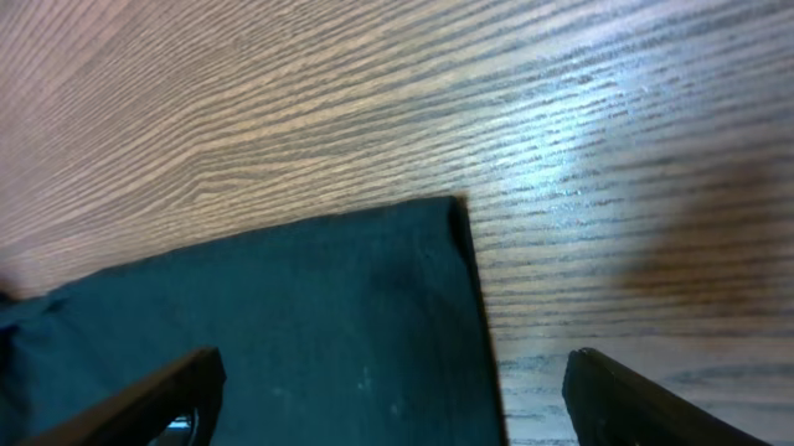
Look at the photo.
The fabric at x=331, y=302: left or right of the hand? left
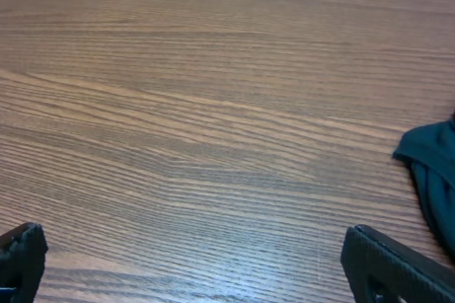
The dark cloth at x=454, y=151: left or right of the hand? right
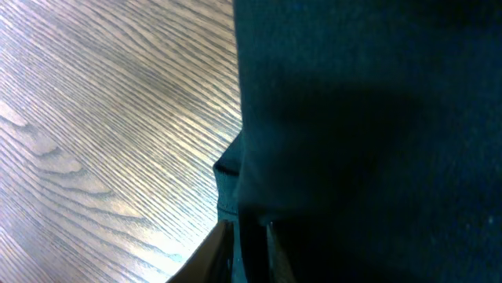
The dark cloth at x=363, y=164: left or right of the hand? right
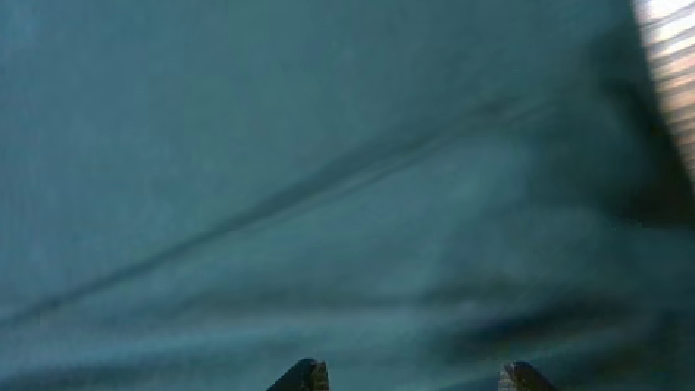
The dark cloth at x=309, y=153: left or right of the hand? left
